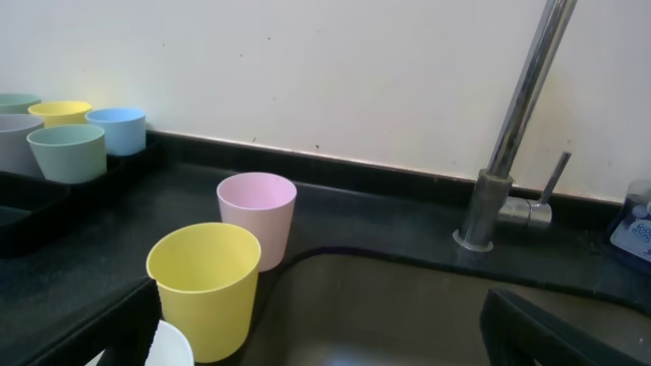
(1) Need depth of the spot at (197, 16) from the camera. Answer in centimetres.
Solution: 46.1cm
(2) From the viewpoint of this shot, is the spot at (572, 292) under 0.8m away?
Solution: yes
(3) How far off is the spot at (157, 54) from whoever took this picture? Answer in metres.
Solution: 0.491m
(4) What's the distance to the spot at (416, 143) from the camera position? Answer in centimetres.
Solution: 48.9cm
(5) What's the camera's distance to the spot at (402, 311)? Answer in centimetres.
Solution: 32.5cm
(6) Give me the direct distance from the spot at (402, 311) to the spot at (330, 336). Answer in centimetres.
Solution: 8.0cm
